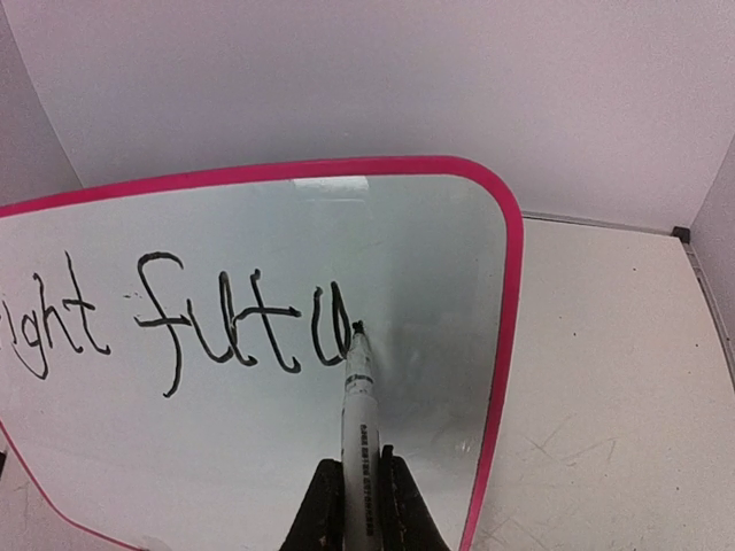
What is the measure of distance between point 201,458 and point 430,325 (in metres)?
0.134

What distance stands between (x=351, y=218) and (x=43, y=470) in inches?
12.33

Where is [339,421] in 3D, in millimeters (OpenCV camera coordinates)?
(-8, 58, 153)

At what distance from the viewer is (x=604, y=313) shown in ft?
1.228

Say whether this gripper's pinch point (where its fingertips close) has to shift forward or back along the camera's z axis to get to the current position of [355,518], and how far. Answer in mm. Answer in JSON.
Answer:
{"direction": "back", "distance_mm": 23}

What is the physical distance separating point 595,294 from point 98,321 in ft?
1.492

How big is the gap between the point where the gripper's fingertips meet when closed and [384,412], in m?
0.055

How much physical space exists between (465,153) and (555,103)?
13.6 cm

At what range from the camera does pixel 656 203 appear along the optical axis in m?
0.446

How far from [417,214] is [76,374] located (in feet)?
0.611

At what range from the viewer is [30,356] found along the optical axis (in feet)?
0.555

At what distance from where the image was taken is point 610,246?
442 millimetres

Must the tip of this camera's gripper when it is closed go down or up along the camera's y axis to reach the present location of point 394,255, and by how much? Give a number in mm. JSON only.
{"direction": "up", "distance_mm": 58}

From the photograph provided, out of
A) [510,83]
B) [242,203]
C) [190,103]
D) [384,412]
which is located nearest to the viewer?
[242,203]

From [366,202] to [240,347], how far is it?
74 millimetres

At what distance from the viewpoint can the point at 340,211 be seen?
12.3 centimetres

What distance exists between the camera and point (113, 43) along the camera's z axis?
0.462 m

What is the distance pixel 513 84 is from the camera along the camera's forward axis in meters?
0.401

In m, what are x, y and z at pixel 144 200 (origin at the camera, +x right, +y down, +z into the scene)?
(-0.079, -0.028, 0.129)

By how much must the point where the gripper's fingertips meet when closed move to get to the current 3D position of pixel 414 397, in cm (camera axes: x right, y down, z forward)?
(1.8, -0.6, 5.0)

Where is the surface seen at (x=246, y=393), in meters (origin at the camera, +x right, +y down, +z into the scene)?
(-0.046, 0.048, 0.154)

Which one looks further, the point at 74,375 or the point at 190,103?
the point at 190,103

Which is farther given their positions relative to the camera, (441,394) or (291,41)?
(291,41)

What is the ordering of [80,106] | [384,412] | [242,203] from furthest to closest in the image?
1. [80,106]
2. [384,412]
3. [242,203]

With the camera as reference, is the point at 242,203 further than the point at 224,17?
No

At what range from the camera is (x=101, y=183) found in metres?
0.726

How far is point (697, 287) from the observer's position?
37.8 centimetres
